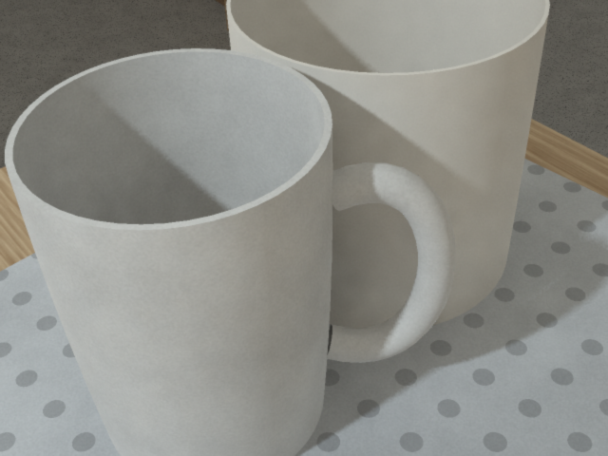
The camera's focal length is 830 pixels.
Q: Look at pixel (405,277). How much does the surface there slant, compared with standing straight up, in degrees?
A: 1
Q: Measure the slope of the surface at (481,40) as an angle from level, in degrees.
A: 90
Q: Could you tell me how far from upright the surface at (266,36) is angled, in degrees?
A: 0
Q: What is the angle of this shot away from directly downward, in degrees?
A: 50
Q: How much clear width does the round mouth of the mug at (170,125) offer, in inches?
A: 3
